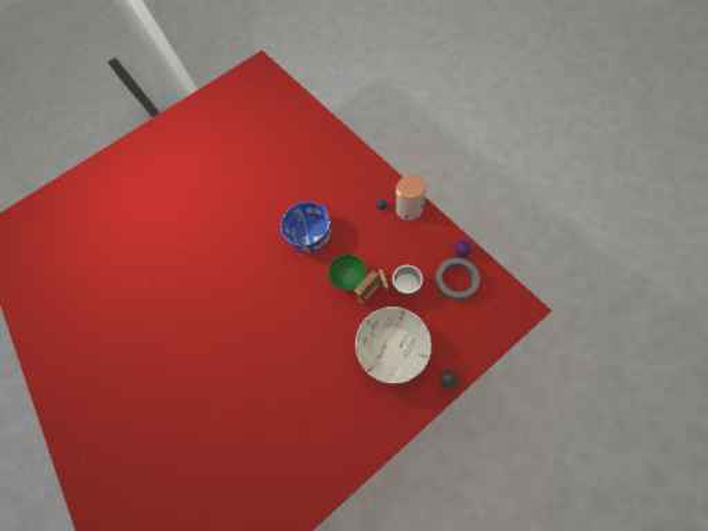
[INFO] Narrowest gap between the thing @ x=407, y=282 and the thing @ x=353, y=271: 67 mm
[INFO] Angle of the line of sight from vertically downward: 23°
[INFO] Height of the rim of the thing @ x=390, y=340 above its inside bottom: 44 mm
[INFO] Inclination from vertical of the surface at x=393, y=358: 90°
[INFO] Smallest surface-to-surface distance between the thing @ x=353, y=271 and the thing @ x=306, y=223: 59 mm
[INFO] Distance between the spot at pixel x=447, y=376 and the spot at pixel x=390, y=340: 151 mm
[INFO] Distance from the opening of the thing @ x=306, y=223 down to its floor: 60 mm
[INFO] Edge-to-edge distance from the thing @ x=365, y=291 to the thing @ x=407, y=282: 32 mm
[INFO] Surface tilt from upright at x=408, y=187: 90°
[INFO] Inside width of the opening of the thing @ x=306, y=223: 126 mm
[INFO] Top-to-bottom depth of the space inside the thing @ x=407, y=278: 41 mm
